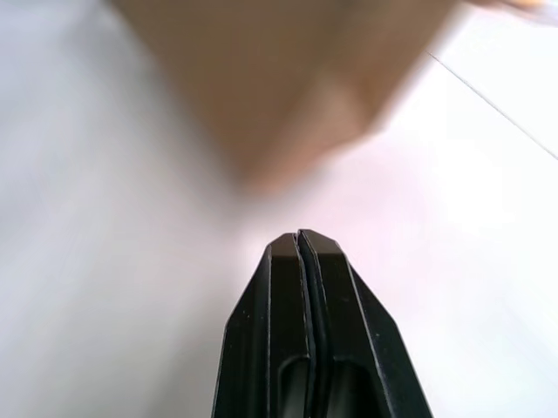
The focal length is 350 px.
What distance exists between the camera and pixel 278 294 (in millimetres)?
66

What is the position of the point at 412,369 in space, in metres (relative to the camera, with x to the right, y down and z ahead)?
(0.023, 0.027, 0.058)

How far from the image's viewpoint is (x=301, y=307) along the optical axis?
64 millimetres

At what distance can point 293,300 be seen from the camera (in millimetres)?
65

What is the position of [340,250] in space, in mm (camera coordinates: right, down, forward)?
(15, 9, 78)

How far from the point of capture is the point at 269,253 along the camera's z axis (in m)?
0.08

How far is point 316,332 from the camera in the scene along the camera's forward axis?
0.06 m

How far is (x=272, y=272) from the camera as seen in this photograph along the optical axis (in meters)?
0.07

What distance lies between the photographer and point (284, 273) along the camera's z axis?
0.07m

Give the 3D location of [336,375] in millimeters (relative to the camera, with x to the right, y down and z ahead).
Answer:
(10, 28, 57)

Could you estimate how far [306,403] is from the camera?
61mm

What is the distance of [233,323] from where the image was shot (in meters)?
0.06
